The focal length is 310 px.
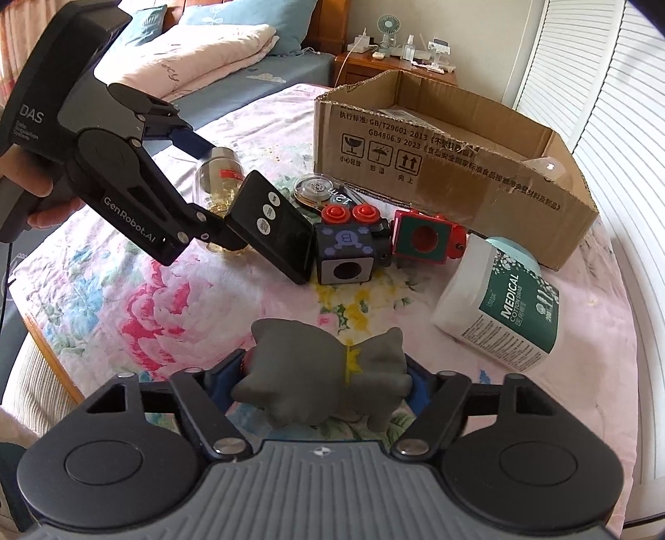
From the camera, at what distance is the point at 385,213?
0.816ft

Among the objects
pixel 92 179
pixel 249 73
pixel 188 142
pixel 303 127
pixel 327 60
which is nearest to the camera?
pixel 92 179

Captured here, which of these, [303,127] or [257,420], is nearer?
[257,420]

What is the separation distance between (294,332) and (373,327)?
73 millimetres

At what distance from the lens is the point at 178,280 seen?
19.5cm

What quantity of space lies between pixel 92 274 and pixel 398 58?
1.36 meters

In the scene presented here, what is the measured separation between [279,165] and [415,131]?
0.450 feet

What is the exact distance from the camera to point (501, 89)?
3.531ft

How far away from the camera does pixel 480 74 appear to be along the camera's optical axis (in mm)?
1065

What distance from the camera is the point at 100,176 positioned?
0.11 metres

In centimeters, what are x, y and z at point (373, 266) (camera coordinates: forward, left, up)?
(19.4, -3.2, 1.2)

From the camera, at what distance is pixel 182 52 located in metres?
0.62

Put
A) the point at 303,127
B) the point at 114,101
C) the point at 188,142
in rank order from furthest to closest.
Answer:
the point at 303,127, the point at 188,142, the point at 114,101

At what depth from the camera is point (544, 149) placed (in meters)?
0.33

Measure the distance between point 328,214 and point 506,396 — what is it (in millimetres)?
159

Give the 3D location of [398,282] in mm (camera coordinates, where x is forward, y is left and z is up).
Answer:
(205, -52, 2)

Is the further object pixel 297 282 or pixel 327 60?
pixel 327 60

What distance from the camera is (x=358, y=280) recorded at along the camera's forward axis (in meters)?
0.20

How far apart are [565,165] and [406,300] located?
26.7 cm

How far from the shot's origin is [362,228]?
195 millimetres

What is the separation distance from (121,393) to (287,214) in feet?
0.51

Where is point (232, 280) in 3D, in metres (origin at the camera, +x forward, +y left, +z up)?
(0.198, 0.059, 0.003)

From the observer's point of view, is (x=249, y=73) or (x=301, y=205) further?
(x=249, y=73)
